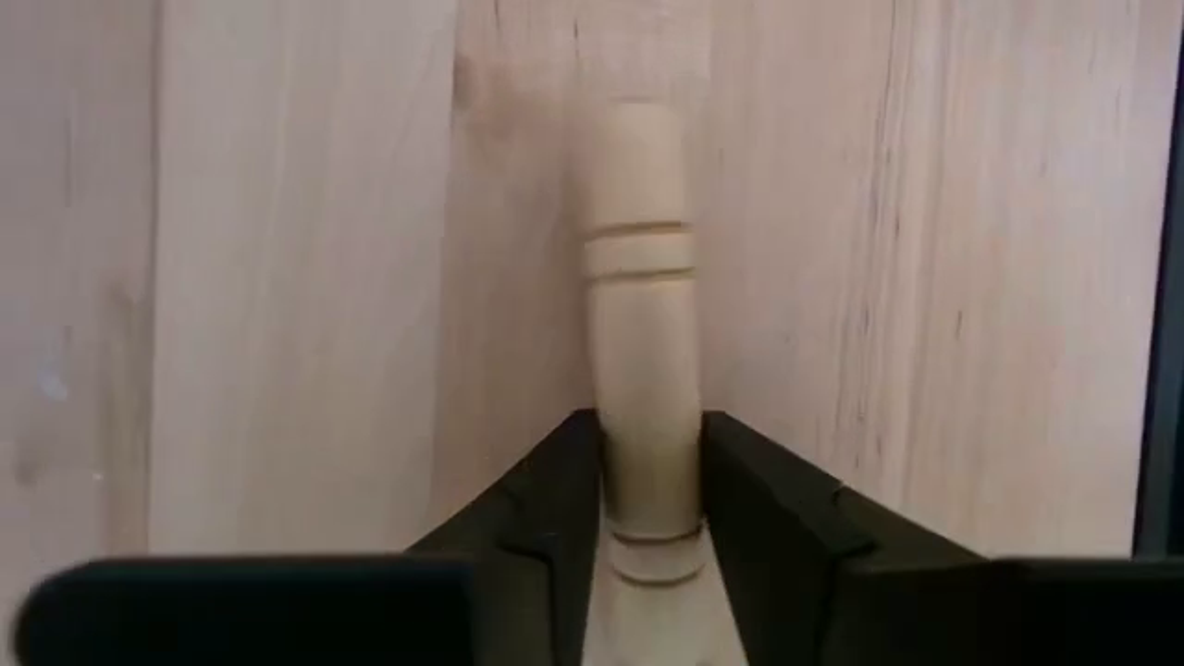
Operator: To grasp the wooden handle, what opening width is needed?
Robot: about 1.7 centimeters
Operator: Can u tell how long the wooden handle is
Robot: about 7.7 centimeters
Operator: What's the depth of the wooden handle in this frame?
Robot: about 9.3 centimeters
